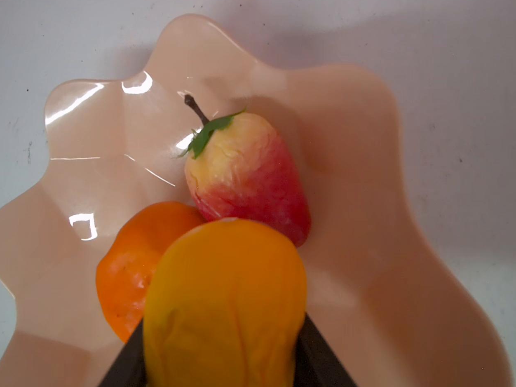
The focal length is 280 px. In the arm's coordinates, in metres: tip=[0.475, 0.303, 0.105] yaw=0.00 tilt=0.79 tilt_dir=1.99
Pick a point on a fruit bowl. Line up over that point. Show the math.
Fruit bowl: pixel (410, 334)
Spot straight below the gripper: (218, 318)
Gap right in the image ≈ 0.062 m
Gap up in the image ≈ -0.009 m
Image right, in the arm's axes = (cos(yaw), sin(yaw)) = (cos(0.00), sin(0.00)) = (1.000, 0.000)
Image up, in the arm's axes = (-sin(yaw), cos(yaw)) = (0.000, 1.000)
Move = gap right × image right + gap up × image up = 0.062 × (1.000, 0.000) + (-0.009) × (0.000, 1.000) = (0.062, -0.009) m
Target = tip + move = (0.475, 0.303) + (0.062, -0.009) = (0.537, 0.294) m
Length of the move = √(0.062² + (-0.009)²) = 0.063 m
Lined up already (within 0.02 m)? 0.063 ≥ 0.02, so no
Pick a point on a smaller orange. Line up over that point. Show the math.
Smaller orange: pixel (163, 221)
Spot straight below the gripper: (218, 318)
Gap right in the image ≈ -0.045 m
Gap up in the image ≈ 0.033 m
Image right, in the arm's axes = (cos(yaw), sin(yaw)) = (cos(0.00), sin(0.00)) = (1.000, 0.000)
Image up, in the arm's axes = (-sin(yaw), cos(yaw)) = (0.000, 1.000)
Move = gap right × image right + gap up × image up = -0.045 × (1.000, 0.000) + 0.033 × (0.000, 1.000) = (-0.045, 0.033) m
Target = tip + move = (0.475, 0.303) + (-0.045, 0.033) = (0.430, 0.336) m
Length of the move = √((-0.045)² + 0.033²) = 0.056 m
Lined up already (within 0.02 m)? 0.056 ≥ 0.02, so no
